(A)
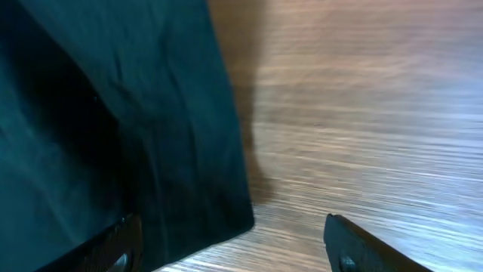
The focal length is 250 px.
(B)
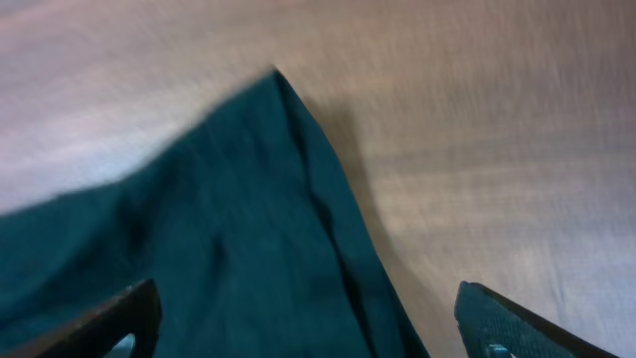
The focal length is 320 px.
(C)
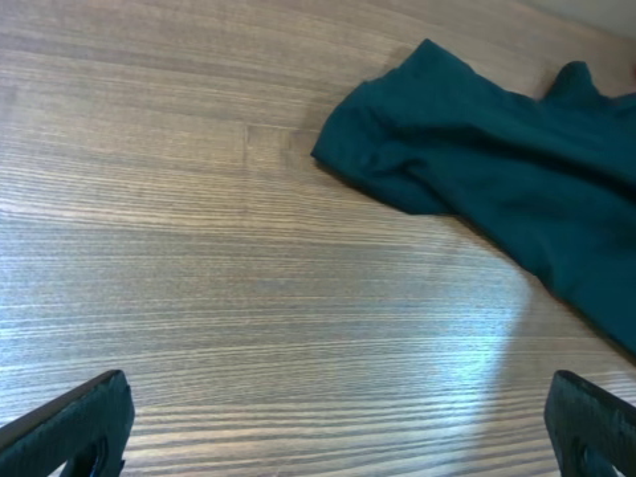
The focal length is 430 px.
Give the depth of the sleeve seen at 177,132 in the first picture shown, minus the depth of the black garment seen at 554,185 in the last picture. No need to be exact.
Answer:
-32 centimeters.
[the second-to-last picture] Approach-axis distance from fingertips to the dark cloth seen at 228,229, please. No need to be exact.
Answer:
11 centimeters.
